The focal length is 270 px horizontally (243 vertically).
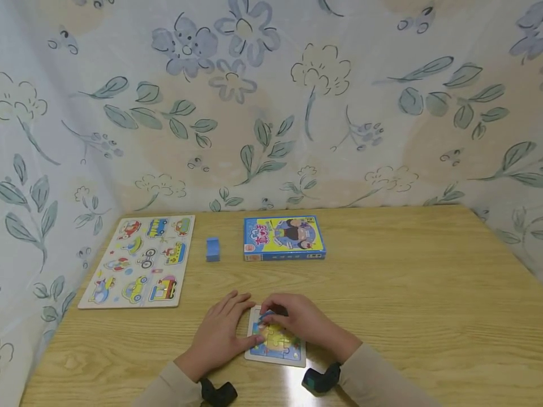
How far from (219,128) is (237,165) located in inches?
4.62

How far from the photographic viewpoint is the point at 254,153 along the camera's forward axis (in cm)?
63.2

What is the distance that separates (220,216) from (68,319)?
0.450 m

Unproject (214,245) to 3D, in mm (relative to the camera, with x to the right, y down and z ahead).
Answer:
(-145, 117, 653)

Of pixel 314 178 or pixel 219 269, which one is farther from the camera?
pixel 314 178

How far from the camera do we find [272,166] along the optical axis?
2.169 ft

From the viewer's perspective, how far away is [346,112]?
58.1 centimetres

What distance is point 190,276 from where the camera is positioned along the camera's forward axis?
1.977 feet

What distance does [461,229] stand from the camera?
75.0cm

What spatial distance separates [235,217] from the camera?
2.547 feet

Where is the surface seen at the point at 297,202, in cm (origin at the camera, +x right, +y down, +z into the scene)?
(7.1, -0.4, 76.4)

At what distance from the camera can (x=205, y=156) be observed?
63.6cm

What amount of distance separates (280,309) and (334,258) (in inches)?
7.80

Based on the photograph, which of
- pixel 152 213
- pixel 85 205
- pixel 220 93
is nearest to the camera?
pixel 220 93

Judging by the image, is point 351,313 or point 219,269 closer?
point 351,313

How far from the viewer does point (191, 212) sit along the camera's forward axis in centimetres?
77.2

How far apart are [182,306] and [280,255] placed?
0.252 meters

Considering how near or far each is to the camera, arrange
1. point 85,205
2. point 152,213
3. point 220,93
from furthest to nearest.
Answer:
point 152,213
point 85,205
point 220,93

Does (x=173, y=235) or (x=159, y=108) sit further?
(x=173, y=235)

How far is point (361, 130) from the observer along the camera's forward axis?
24.21 inches

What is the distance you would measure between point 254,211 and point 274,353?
413 millimetres

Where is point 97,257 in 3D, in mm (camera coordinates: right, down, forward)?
(-446, 154, 633)

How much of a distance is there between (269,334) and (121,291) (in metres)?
0.340
